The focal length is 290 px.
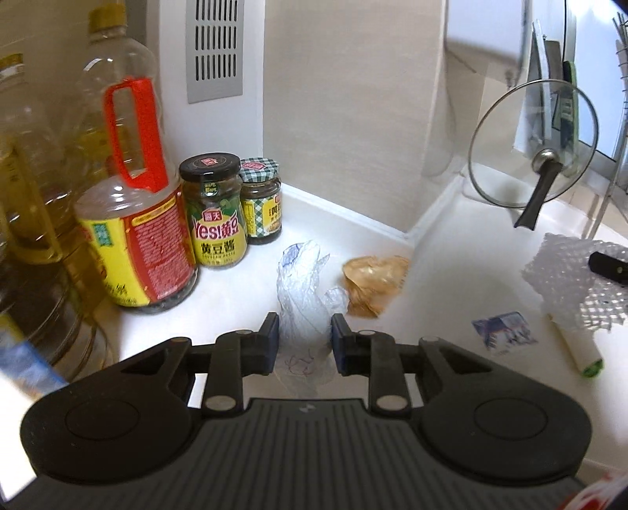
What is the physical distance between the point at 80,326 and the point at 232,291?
0.168m

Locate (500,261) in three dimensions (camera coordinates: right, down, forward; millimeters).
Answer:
(298, 18, 378)

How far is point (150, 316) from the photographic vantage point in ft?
0.878

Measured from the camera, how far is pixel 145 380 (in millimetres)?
64

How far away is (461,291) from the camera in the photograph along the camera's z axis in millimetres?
323

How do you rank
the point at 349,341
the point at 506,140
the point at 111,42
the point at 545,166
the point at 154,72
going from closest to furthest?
the point at 349,341 < the point at 111,42 < the point at 154,72 < the point at 545,166 < the point at 506,140

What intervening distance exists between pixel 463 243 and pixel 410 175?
8.05 inches

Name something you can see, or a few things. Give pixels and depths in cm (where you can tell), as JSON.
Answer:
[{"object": "crumpled yellow-brown wrapper", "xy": [373, 281], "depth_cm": 25.4}, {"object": "crumpled clear plastic glove", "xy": [300, 286]}, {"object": "white tube", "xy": [577, 345]}, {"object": "small blue printed scrap", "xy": [504, 328], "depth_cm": 24.1}, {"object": "white counter", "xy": [451, 275], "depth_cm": 34.8}]

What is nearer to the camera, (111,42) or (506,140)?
(111,42)

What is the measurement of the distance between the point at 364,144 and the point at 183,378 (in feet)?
0.925

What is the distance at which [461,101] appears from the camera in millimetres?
314

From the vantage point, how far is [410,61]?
21.9cm

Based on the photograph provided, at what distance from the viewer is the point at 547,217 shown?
1.711 feet

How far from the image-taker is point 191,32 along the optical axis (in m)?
0.231

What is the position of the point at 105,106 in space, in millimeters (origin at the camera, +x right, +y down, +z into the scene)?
(-149, -106, 161)

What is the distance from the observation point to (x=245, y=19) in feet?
0.884

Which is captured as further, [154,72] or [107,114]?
[154,72]

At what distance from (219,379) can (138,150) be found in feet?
0.653
